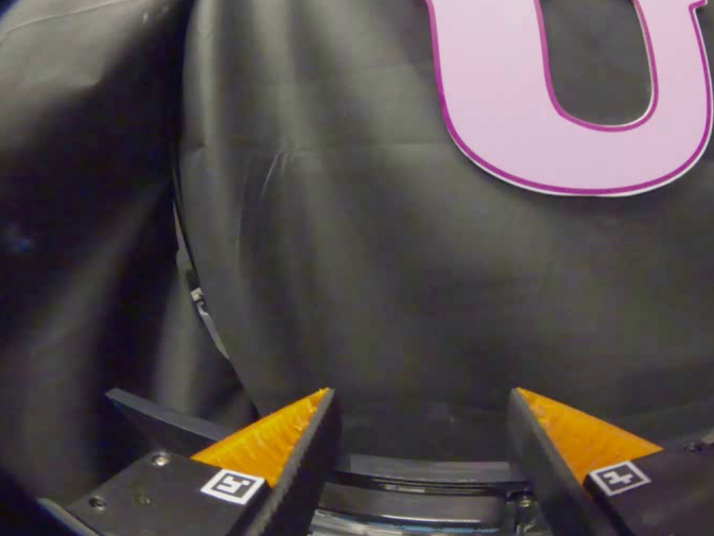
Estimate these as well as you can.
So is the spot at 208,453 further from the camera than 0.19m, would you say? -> no
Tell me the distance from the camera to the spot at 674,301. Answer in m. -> Maybe 0.223m.
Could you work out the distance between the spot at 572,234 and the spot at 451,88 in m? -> I get 0.173m.
